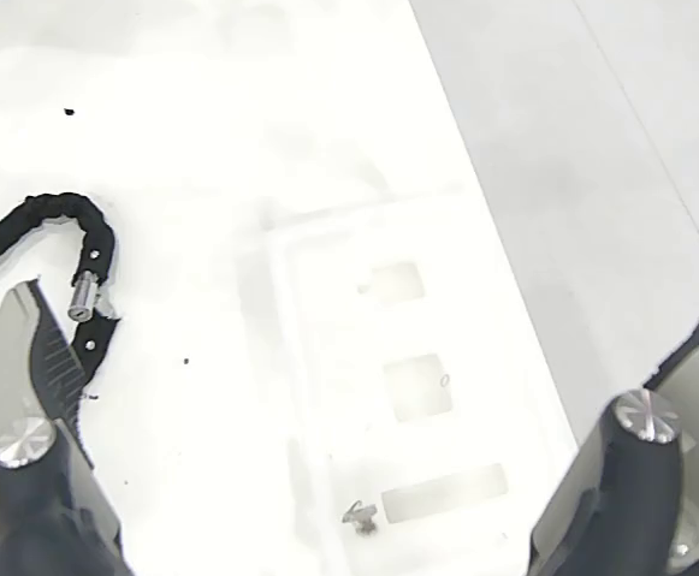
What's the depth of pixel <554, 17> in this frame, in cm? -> 139.6 cm.
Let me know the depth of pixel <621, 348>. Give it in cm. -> 114.7 cm.
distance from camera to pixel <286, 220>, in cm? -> 54.1 cm.
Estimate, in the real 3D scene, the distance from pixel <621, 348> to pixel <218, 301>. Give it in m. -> 0.920 m.
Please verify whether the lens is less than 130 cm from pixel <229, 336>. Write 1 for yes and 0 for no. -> 1
